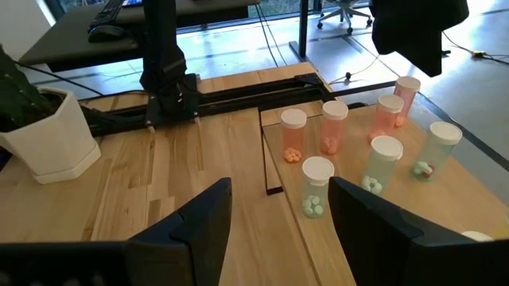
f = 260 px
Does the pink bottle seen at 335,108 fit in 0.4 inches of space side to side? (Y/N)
N

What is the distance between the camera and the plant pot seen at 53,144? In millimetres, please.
446 millimetres

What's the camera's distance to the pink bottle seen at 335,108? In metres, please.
0.273 metres

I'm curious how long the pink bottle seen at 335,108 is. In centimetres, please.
6.4 centimetres

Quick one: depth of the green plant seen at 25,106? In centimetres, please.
42.1 centimetres

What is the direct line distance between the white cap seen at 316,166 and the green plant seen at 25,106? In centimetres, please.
48.7 centimetres

